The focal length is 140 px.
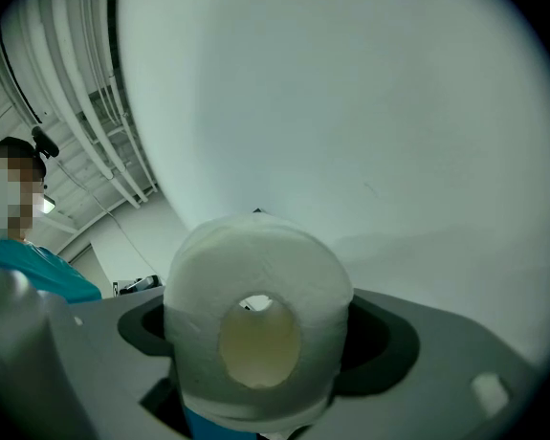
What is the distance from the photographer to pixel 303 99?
0.09 metres

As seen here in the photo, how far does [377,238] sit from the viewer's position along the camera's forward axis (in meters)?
0.11

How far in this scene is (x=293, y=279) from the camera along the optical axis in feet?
0.23

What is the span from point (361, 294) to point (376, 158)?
0.09 metres

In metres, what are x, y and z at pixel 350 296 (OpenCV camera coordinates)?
(0.045, 0.044, 0.075)

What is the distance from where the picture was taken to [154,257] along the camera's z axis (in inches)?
69.48

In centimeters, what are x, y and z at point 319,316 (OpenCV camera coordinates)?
(2.5, 5.2, 7.0)

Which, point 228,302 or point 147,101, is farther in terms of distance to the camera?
point 147,101

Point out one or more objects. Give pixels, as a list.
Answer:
- toilet paper roll (258, 299)

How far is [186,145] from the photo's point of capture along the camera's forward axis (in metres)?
0.28

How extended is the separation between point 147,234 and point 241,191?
253.2 cm

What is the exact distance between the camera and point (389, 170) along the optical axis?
79mm

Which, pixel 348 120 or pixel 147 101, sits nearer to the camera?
pixel 348 120

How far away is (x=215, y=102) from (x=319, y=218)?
18.9 cm

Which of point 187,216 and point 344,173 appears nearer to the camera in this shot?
point 344,173

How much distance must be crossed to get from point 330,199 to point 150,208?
9.124ft

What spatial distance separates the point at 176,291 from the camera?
0.06 m

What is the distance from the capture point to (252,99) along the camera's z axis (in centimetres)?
11.1
